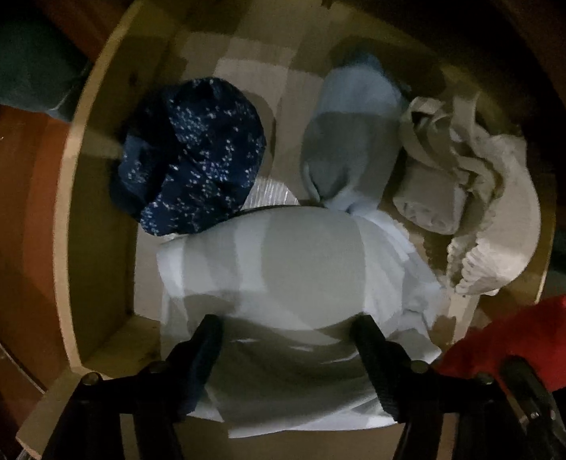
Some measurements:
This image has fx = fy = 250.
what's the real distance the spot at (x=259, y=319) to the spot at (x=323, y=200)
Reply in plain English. distance from the spot at (x=259, y=319) to the spot at (x=323, y=200) is roughly 6.8 cm
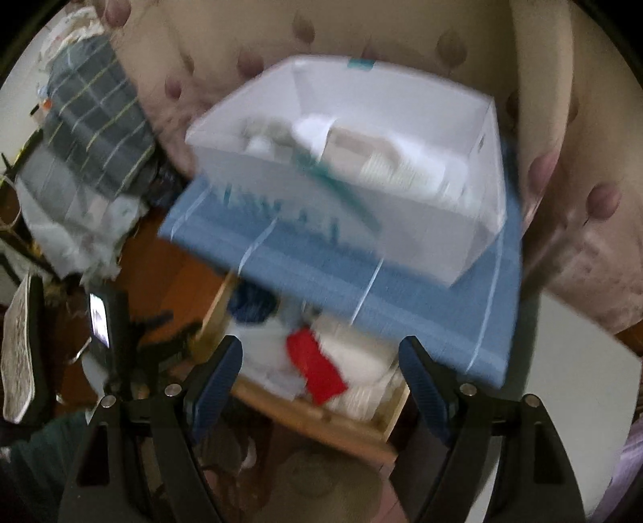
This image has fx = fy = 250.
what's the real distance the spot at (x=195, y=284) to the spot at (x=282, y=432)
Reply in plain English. distance from the spot at (x=195, y=284) to the spot at (x=282, y=432) is roughly 56.7 cm
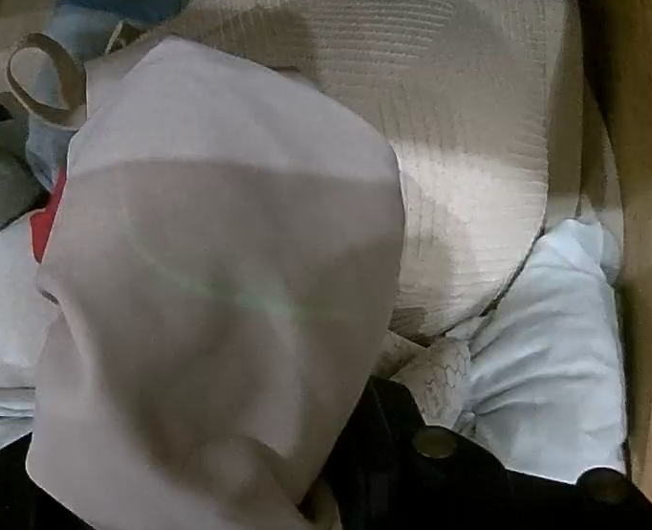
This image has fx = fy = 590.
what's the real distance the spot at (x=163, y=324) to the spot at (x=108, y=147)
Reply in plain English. distance from the spot at (x=163, y=324) to the spot at (x=108, y=147) is roughly 2.8 cm
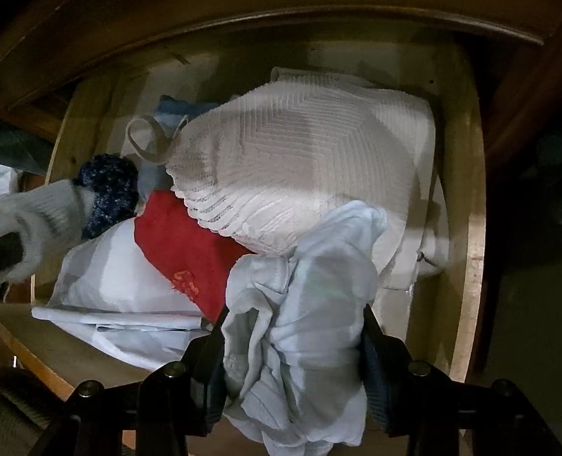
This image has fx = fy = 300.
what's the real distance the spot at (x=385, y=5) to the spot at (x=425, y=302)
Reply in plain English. distance from the spot at (x=385, y=5) to the spot at (x=425, y=302) is roughly 18.2 cm
